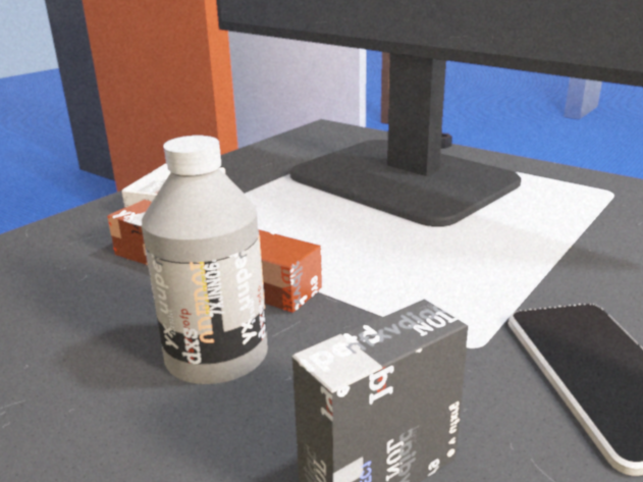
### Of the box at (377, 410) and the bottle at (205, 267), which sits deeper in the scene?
the bottle

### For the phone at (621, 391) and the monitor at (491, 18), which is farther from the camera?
the monitor

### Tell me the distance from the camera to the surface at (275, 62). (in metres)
around 2.372 meters

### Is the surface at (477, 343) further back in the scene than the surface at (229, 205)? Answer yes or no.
yes

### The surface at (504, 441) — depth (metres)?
around 0.329 meters

